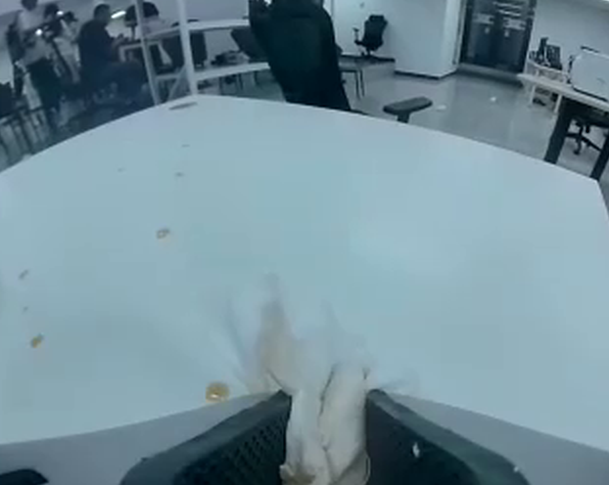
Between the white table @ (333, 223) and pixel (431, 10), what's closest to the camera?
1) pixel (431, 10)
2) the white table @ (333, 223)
2
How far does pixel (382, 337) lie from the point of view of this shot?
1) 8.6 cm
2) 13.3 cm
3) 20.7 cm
2
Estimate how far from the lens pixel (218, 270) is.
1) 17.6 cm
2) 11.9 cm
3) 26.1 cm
1
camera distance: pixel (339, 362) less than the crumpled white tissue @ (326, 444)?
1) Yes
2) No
2
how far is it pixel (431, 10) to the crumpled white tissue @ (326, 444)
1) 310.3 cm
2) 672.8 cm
2
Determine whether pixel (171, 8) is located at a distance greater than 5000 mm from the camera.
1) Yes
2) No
2
